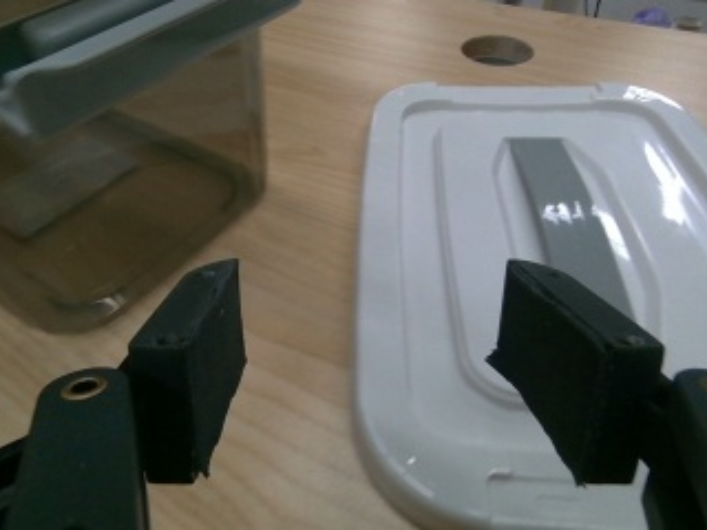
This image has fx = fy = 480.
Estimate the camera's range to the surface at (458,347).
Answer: 167 mm
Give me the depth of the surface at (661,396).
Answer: 71 mm
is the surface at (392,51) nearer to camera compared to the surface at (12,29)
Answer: no
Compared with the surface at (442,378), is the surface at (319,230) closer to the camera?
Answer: no
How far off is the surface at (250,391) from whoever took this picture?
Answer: 166 mm
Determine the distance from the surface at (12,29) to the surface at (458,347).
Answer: 151 mm
